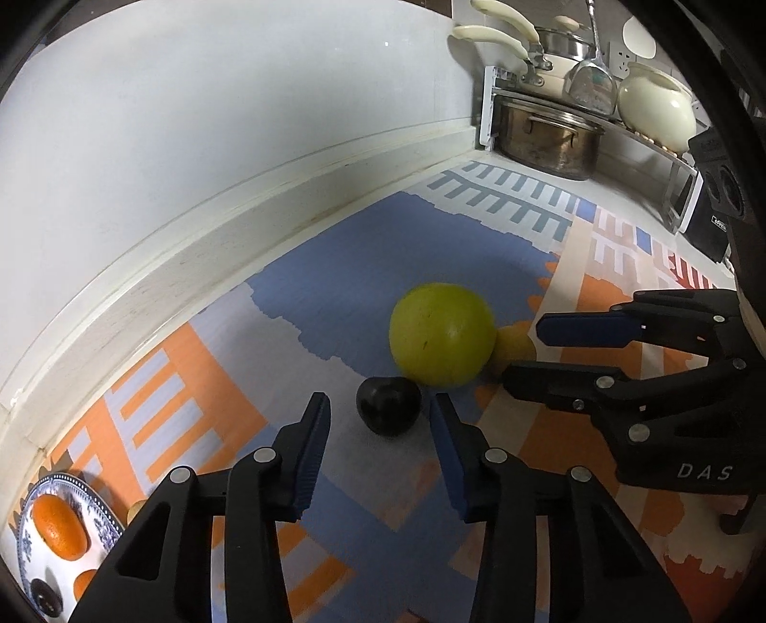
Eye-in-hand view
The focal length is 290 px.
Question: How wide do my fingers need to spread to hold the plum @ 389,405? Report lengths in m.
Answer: 0.028 metres.

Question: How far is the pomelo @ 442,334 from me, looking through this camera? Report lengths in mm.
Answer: 115 millimetres.

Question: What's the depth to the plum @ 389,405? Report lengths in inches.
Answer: 4.6 inches.

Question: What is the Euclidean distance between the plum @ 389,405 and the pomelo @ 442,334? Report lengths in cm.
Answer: 3.6 centimetres.

